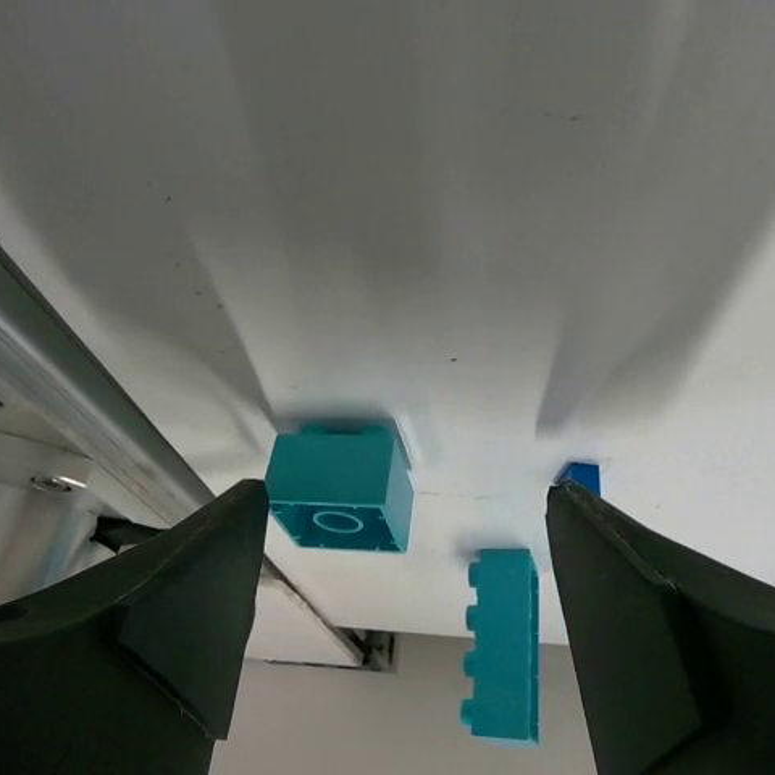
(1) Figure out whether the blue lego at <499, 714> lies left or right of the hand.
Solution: right
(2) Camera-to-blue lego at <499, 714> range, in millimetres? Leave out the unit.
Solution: 209
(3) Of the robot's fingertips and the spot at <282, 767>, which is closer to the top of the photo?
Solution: the robot's fingertips
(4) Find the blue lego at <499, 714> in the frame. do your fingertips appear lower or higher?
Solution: higher
